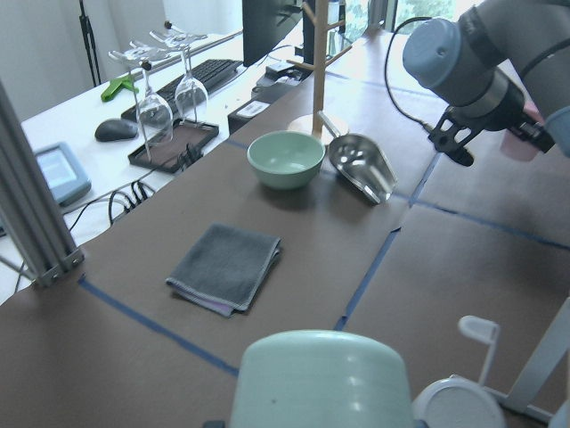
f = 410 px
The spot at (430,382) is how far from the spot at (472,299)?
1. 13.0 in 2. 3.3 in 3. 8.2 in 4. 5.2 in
4
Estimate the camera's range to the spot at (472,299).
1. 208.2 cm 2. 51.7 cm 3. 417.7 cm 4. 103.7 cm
2
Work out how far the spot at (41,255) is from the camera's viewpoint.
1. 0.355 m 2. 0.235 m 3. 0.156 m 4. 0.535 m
4
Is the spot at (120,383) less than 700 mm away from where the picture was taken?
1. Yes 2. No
1
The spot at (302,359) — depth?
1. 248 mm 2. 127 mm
2
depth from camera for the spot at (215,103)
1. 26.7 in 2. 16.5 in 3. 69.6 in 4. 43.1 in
4
